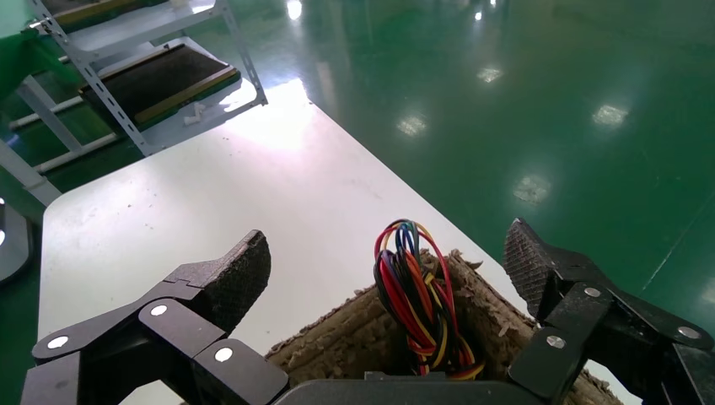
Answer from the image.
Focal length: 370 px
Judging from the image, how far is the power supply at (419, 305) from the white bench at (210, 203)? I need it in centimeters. 60.0
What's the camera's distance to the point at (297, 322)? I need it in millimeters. 496
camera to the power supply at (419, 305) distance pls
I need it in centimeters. 15.7
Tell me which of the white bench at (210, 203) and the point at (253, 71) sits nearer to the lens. white bench at (210, 203)
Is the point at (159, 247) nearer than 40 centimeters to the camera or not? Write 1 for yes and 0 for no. 0
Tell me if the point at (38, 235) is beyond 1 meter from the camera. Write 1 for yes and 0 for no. 1
